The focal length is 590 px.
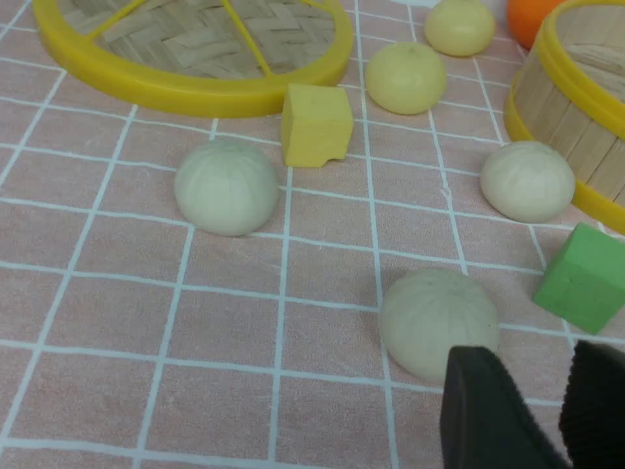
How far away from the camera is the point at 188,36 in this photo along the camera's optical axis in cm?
37.9

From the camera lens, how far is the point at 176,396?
0.775 ft

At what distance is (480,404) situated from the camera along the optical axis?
93 millimetres

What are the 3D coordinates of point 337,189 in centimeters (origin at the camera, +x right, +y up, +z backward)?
(1.5, 2.6, -34.6)

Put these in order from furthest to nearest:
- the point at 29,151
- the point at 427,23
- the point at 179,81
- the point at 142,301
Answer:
the point at 427,23 → the point at 179,81 → the point at 29,151 → the point at 142,301

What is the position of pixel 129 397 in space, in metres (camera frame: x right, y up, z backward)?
(-0.073, -0.064, -0.232)

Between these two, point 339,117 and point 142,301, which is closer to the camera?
point 142,301

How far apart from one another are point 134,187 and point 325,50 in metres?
0.176

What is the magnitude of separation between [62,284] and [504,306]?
21.7 centimetres

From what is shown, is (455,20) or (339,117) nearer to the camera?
(339,117)

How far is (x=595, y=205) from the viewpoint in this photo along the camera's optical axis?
0.370 m

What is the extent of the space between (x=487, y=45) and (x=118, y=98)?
303 mm

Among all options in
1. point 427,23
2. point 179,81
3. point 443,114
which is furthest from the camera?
point 427,23

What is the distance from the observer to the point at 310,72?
392mm

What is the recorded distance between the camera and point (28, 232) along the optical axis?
28.0 cm

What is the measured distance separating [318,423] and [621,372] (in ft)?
0.512

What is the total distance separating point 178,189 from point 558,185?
214mm

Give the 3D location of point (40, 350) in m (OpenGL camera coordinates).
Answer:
(-0.111, -0.047, -0.239)

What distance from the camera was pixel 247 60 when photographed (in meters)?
0.383

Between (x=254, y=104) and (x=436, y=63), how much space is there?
12.8 cm

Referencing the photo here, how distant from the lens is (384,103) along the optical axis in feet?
1.340

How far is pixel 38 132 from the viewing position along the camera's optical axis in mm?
330
